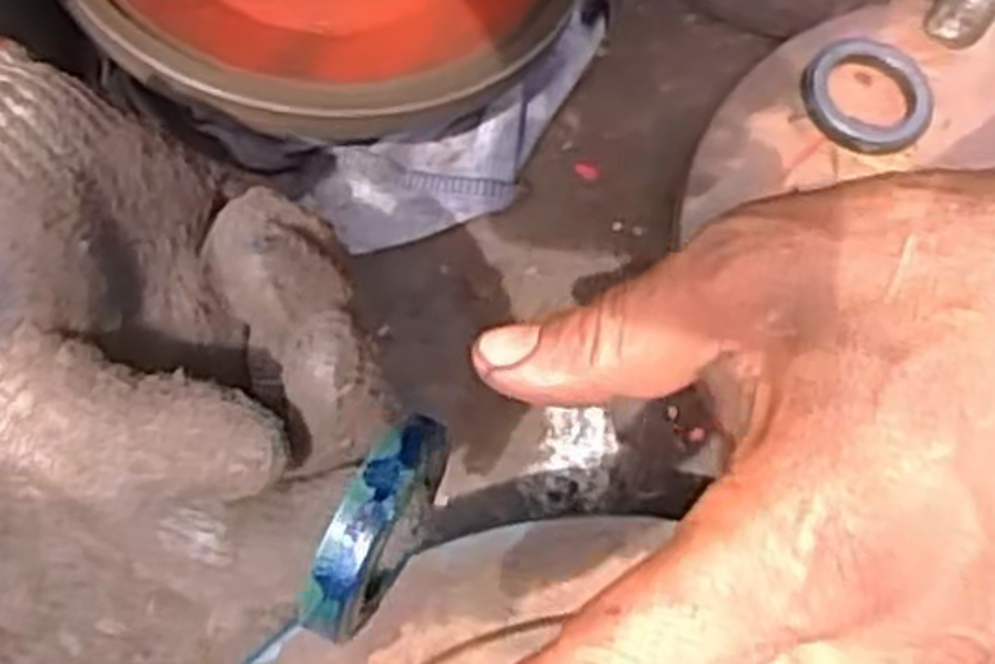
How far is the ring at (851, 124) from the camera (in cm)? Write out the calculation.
Edges: (800, 97), (934, 97)
Physical size ≈ 4.8 cm
Size in the image = 934 - 800 = 134 px
Focal length ≈ 1230 px
Distance = focal length · physical size / size in the image = 1230 · 4.8 / 134 = 44.1 cm
